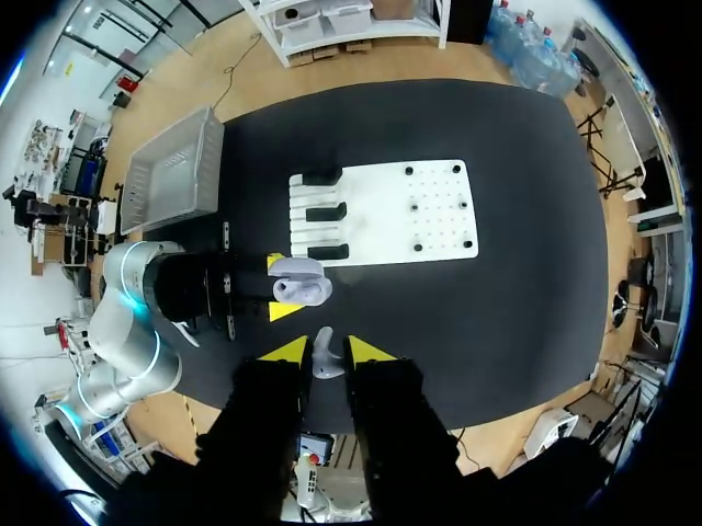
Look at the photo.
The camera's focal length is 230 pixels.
Determine whether the spot at 497,208 is positioned at a distance of less than 15cm from the camera.
a. No b. Yes
a.
Determine whether the spot at 328,300 is positioned at a distance of less than 52cm from the camera.
a. Yes b. No
a.
Determine whether the spot at 482,387 is positioned at a distance of less than 20cm from the camera.
a. Yes b. No
b.
Determine whether the spot at 323,284 is positioned at a distance of less than 40cm from the camera.
a. No b. Yes
b.
